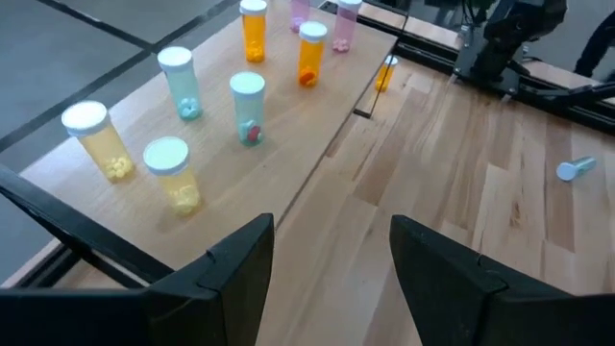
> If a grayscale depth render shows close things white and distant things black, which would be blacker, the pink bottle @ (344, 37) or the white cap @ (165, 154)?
the pink bottle
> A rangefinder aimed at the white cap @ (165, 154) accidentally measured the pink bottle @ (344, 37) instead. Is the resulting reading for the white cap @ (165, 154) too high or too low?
too high
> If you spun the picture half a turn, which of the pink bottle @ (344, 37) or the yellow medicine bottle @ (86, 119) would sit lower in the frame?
the pink bottle
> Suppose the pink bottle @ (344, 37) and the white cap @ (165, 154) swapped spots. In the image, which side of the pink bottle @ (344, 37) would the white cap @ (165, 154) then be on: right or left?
right
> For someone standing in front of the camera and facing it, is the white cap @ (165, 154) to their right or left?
right
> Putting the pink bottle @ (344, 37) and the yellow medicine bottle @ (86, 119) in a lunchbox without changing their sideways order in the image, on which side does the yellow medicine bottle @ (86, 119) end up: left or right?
left
